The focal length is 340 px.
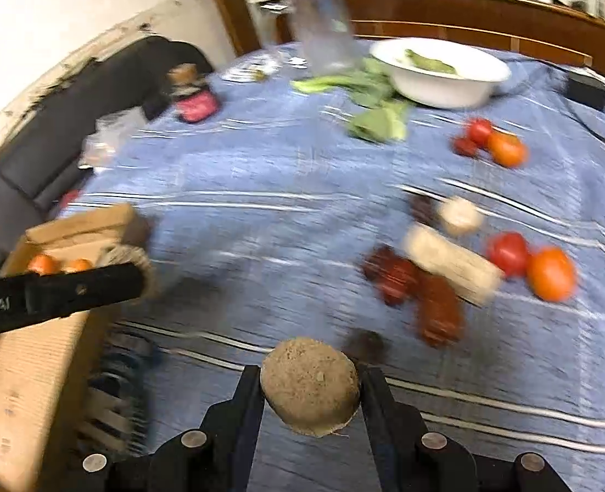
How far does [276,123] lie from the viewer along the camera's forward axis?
39.1 centimetres

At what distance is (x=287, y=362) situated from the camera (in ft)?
0.35

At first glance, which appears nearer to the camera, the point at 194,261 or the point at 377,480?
the point at 377,480

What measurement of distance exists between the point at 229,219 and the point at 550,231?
0.858 ft

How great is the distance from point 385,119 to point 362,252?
0.582 ft

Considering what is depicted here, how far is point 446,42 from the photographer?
351 mm

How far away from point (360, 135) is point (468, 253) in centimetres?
17.0

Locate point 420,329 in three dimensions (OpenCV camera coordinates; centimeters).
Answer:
(6.3, 4.4, 16.9)

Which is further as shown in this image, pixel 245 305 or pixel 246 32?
pixel 246 32

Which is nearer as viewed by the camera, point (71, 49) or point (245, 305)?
point (245, 305)

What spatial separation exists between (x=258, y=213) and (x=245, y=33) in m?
1.42

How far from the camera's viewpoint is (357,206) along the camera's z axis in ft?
0.78

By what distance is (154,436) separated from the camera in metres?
0.17

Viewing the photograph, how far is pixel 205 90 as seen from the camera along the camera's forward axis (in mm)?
445

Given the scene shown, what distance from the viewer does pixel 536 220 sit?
0.681 ft

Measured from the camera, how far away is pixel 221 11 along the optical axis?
1.20m

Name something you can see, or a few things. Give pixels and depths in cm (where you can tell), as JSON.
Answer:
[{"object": "red tomato", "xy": [508, 254], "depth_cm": 17.6}, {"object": "white bowl", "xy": [440, 73]}]

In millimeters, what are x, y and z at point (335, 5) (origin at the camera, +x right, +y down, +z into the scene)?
(38, -306, 344)
